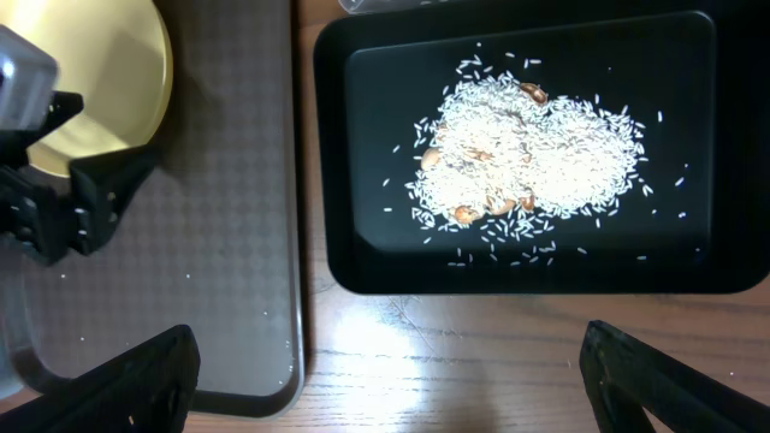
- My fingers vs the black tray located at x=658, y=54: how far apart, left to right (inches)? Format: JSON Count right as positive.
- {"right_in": 7.1}
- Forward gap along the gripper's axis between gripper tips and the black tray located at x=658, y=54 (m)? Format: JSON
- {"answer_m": 0.205}
